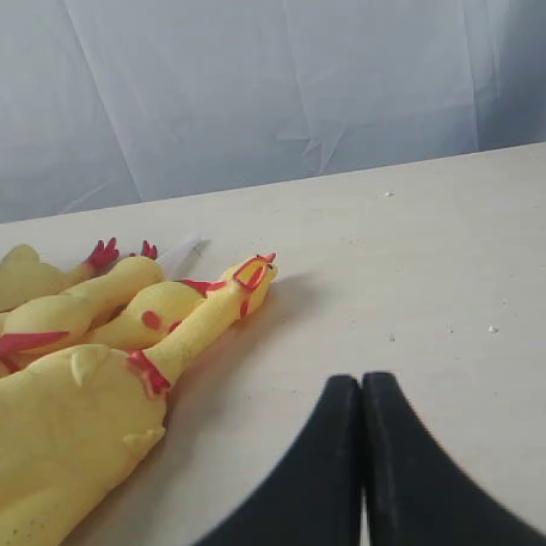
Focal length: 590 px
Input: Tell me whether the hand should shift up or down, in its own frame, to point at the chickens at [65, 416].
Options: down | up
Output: down
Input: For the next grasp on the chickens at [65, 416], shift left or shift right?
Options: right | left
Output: left
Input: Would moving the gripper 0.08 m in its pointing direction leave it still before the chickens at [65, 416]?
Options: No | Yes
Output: Yes
